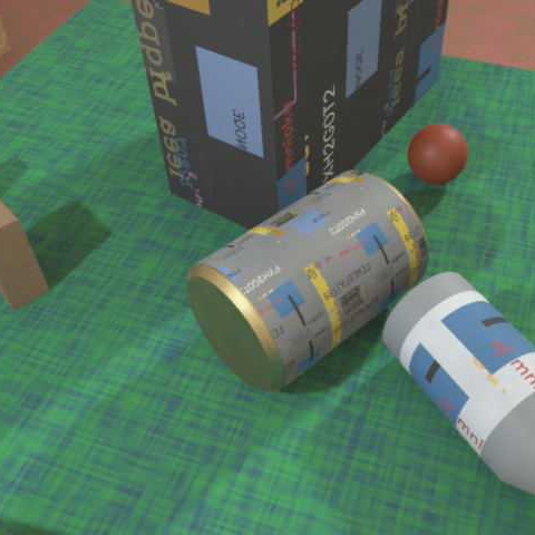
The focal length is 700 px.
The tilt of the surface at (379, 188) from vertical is 83°.
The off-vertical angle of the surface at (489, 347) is 83°.
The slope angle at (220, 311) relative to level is 90°.
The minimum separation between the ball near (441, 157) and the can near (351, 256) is 2.8 inches.
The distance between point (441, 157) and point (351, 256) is 5.5 inches.
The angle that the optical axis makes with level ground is 47°.
